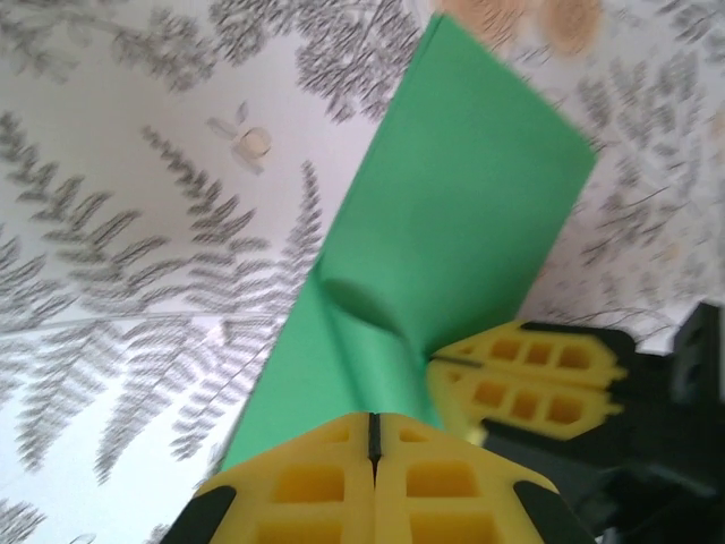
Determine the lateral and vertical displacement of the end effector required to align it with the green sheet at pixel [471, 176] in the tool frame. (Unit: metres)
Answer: That's 0.036 m right and 0.033 m up.
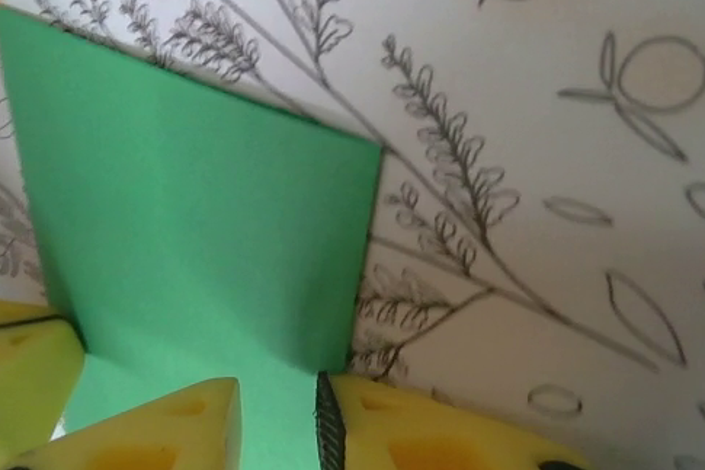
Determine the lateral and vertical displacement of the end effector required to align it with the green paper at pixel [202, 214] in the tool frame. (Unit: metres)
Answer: That's 0.014 m left and 0.024 m up.
